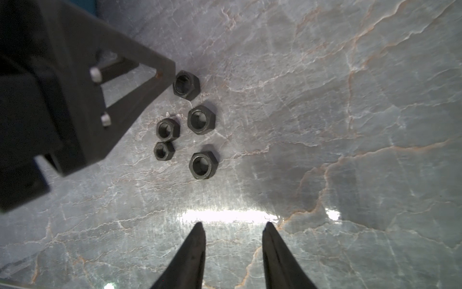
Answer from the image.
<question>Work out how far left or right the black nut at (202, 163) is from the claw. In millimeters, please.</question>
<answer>29 mm to the left.</answer>
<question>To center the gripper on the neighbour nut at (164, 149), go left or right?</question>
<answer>Left.</answer>
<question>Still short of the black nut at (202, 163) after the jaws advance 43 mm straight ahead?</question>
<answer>Yep.</answer>
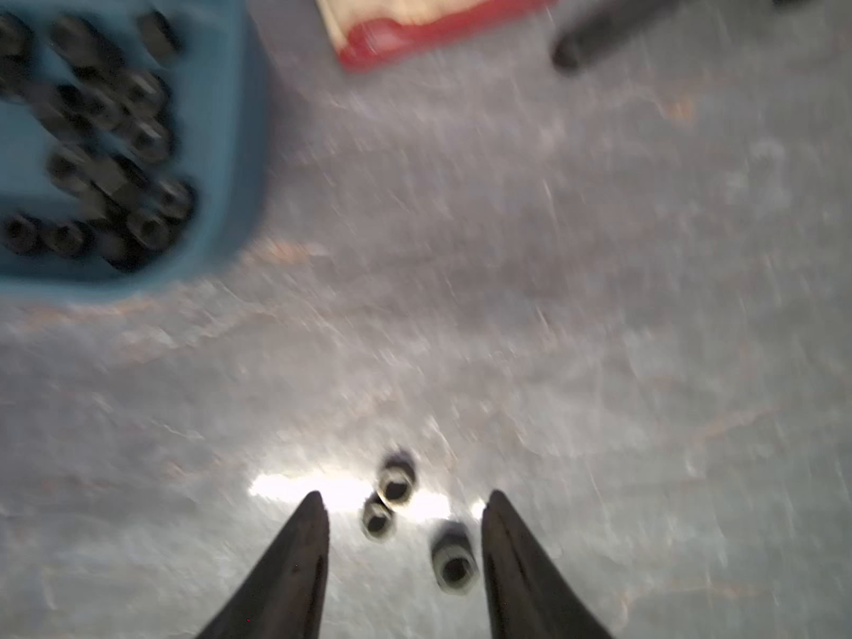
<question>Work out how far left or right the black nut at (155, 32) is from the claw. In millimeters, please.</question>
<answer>126 mm to the left.</answer>
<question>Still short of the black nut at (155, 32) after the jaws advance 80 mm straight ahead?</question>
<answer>Yep.</answer>
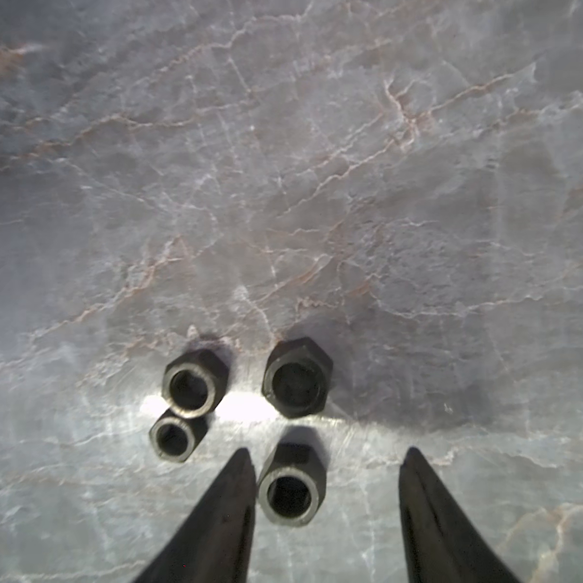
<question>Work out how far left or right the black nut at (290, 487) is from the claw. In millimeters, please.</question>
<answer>13 mm to the left.</answer>
